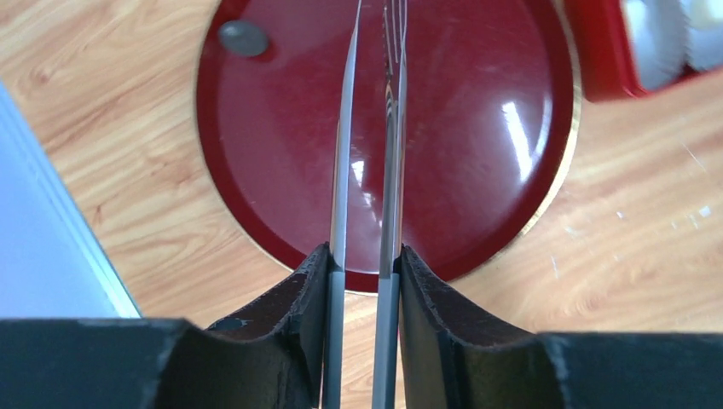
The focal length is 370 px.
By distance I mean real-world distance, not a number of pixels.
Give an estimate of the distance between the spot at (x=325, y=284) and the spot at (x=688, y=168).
About 13.7 inches

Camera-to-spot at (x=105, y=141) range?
About 13.1 inches

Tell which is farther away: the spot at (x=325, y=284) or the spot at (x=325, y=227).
The spot at (x=325, y=227)

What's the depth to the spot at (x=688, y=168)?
About 12.1 inches

